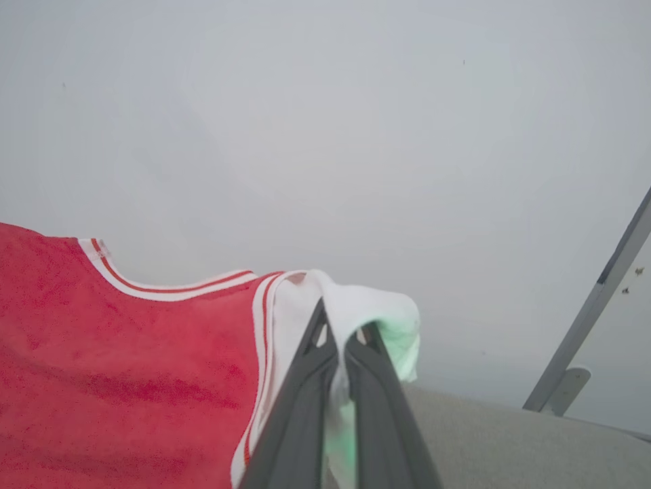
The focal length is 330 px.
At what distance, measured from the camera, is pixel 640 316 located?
49.2cm

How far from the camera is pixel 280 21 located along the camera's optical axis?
37.4 centimetres

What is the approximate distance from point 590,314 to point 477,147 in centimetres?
34.9

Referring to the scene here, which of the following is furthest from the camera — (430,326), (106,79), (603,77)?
(430,326)

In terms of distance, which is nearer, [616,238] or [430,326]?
[616,238]

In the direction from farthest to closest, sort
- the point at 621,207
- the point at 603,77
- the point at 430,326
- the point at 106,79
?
the point at 430,326, the point at 106,79, the point at 621,207, the point at 603,77

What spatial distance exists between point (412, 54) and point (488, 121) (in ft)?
0.378

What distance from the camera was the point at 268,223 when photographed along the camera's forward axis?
1.781ft

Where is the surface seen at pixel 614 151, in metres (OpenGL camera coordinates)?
(0.329, 0.105, -0.360)

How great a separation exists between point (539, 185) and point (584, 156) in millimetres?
55

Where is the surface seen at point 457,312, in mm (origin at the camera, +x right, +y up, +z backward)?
(221, -113, -552)

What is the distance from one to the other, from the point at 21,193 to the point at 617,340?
1121mm

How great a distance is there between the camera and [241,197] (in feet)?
1.725

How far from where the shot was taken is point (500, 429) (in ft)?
1.272

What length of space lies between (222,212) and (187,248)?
0.403 ft

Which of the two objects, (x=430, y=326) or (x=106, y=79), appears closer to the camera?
(x=106, y=79)

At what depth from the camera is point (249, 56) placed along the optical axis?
0.403m

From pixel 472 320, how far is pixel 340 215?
0.287m

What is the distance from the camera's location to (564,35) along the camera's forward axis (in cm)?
31.4

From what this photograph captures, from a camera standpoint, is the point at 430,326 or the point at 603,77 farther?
the point at 430,326

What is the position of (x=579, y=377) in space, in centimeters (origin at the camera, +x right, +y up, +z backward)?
(46.4, -24.4, -58.5)

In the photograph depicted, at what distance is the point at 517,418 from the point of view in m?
0.398

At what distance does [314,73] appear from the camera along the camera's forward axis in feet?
1.299
